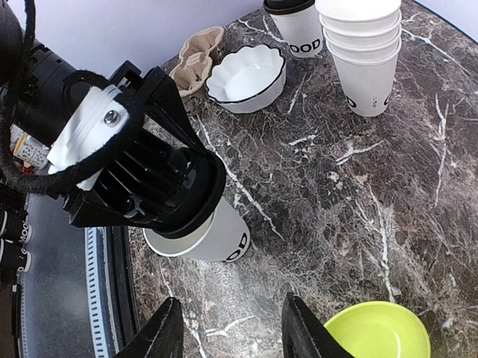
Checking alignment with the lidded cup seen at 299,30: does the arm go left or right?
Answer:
right
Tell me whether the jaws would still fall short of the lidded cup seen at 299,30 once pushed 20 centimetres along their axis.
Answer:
yes
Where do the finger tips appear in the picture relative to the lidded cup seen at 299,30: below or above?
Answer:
below
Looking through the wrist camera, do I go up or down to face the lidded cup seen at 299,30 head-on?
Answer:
up
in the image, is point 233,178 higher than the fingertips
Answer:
yes
